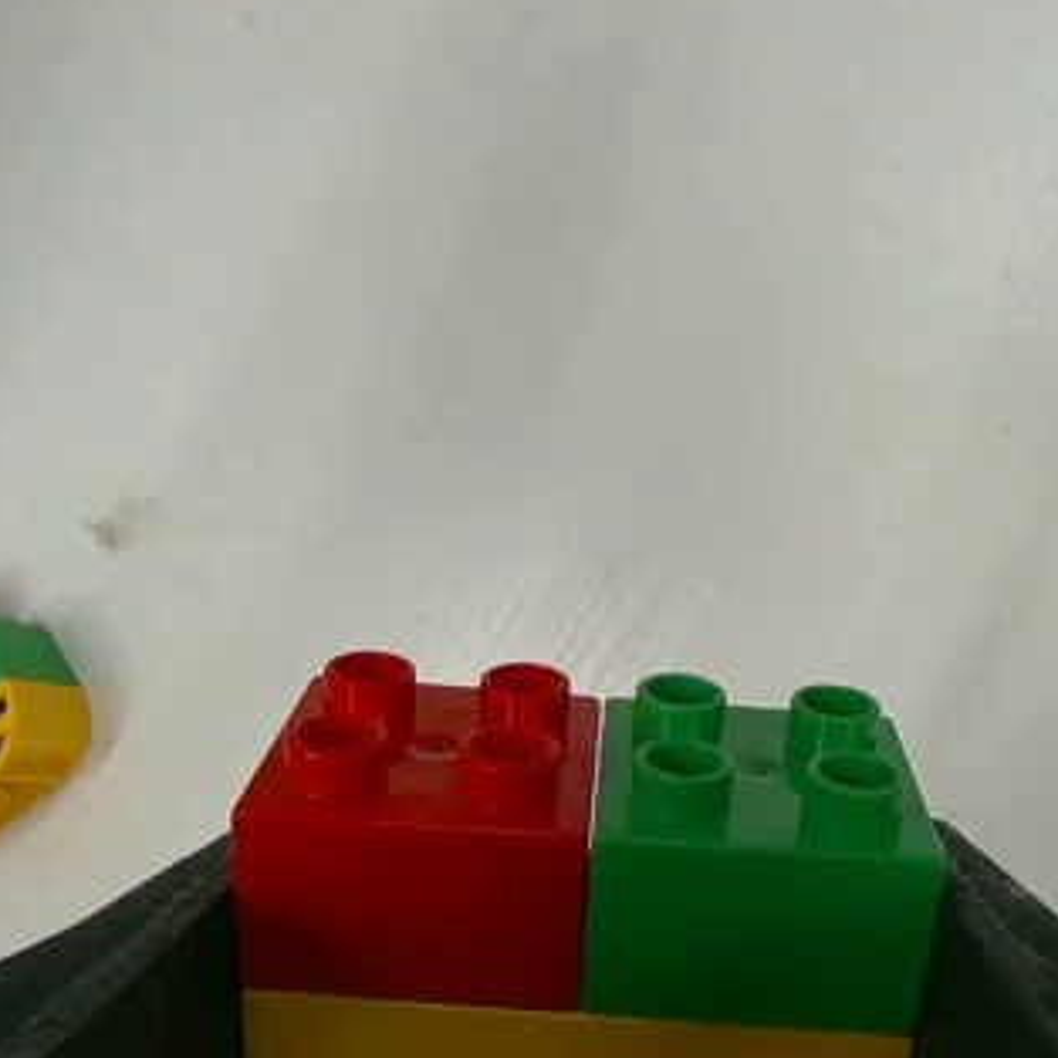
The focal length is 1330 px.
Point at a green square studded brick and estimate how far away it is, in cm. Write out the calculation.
Location: (772, 863)
Edges: (596, 840), (944, 868)
Apparent size = √((944 - 596)² + (868 - 840)²) = 349 px
True size ≈ 3.1 cm
Distance from the camera = focal length × true size / apparent size = 1330 × 3.1 / 349 = 11.8 cm
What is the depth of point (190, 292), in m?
0.351
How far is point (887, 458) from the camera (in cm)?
30.8
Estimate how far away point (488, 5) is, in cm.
33.8
